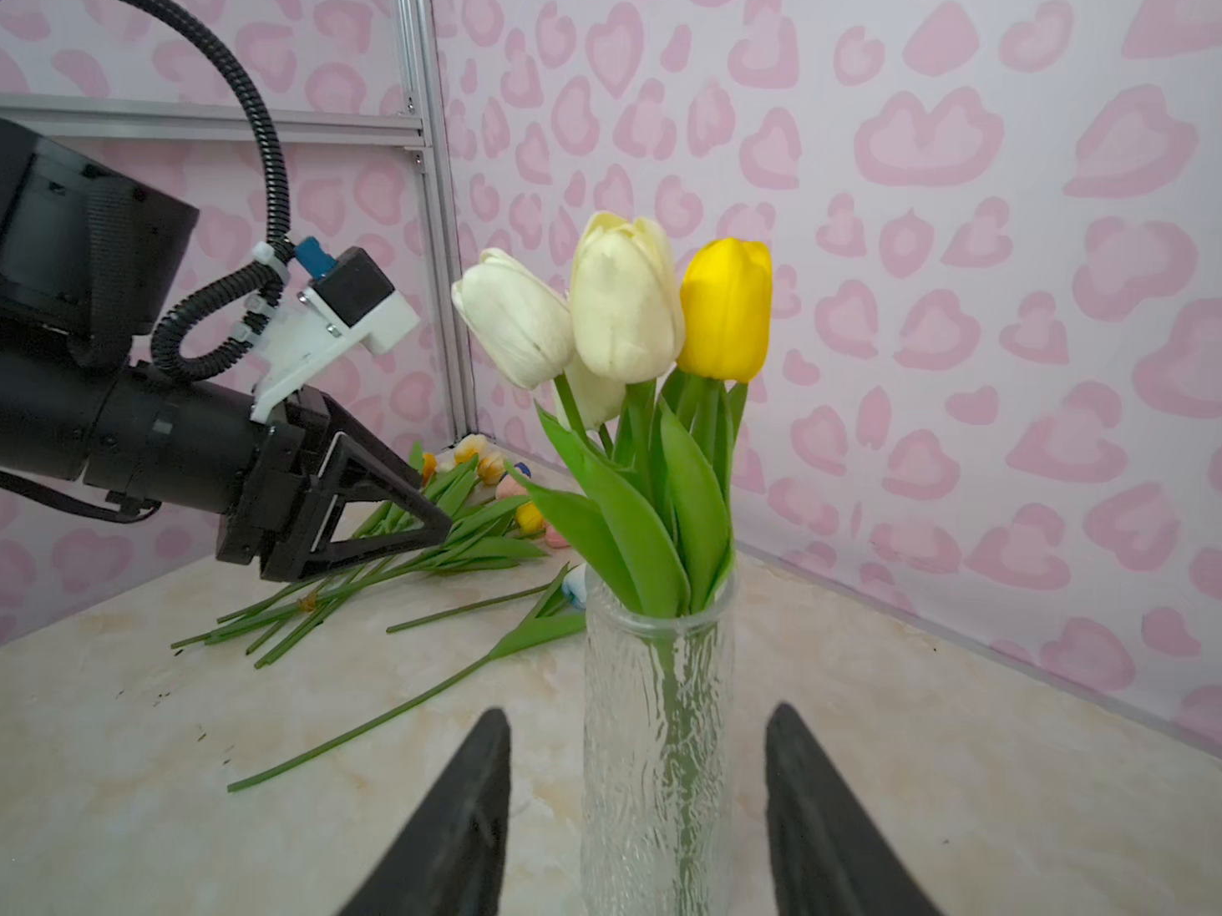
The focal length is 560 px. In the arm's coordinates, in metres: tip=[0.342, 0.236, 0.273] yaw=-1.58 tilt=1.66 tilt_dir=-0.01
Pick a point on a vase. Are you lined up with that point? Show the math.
Vase: pixel (657, 764)
Going straight down, the gripper lands: below the image
Offset right in the image ≈ 0.010 m
Offset up in the image ≈ 0.102 m
Image right, in the arm's axes = (cos(yaw), sin(yaw)) = (cos(-1.58), sin(-1.58)) = (-0.009, -1.000)
Image up, in the arm's axes = (-sin(yaw), cos(yaw)) = (1.000, -0.009)
Move = offset right × image right + offset up × image up = 0.010 × (-0.009, -1.000) + 0.102 × (1.000, -0.009) = (0.102, -0.011) m
Goal = tip + move = (0.342, 0.236) + (0.102, -0.011) = (0.444, 0.225) m
Length of the move = √(0.102² + (-0.011)²) = 0.103 m
Lined up (within 0.02 m)? 0.103 ≥ 0.02, so no
